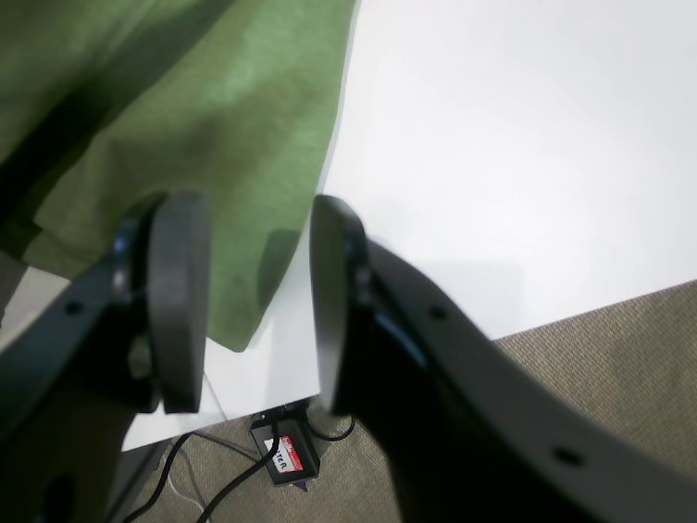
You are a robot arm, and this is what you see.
depth margin pixel (628, 283) over pixel (70, 58) - 56 millimetres
depth margin pixel (186, 447) over pixel (7, 30) - 860 millimetres
depth margin pixel (256, 468) over pixel (256, 343) - 785 millimetres
lens-to-pixel (357, 34) distance - 180 millimetres
